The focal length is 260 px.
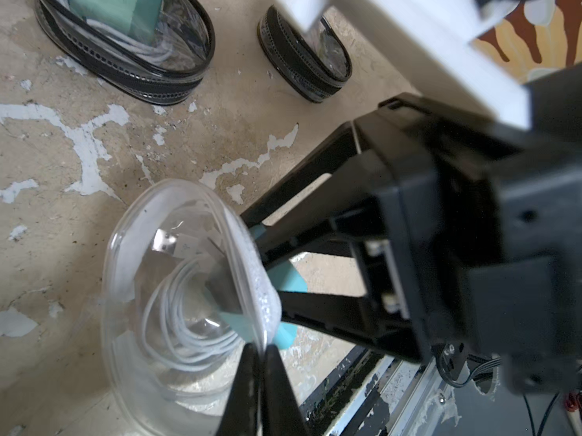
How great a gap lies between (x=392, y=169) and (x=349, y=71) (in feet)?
0.85

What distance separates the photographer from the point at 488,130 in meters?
0.07

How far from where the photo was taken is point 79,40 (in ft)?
0.41

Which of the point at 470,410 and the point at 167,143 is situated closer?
the point at 167,143

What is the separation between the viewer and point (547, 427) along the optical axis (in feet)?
1.56

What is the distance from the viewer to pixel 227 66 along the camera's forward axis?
8.82 inches

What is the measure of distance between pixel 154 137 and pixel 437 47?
6.39 inches

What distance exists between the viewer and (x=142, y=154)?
16.0 centimetres

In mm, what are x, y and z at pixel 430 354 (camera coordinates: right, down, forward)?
(39, 37, 83)

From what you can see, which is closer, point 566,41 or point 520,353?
point 520,353

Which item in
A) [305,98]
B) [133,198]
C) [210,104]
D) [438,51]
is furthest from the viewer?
[305,98]

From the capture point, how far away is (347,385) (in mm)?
243

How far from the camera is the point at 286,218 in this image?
0.298 feet

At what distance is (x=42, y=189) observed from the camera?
12.2cm

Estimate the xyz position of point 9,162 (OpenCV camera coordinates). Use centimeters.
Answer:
(-14.1, -2.6, 11.5)

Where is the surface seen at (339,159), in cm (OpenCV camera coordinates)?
(2.2, -2.6, 13.0)

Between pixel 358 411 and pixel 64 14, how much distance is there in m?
0.32

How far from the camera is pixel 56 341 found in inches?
4.52

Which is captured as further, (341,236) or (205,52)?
(205,52)

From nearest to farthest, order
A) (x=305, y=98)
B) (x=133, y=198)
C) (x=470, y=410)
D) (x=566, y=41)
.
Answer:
(x=133, y=198)
(x=305, y=98)
(x=470, y=410)
(x=566, y=41)

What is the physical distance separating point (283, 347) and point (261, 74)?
0.737 feet

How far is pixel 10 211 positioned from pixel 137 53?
0.11 m

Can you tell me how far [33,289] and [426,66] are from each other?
0.18 m
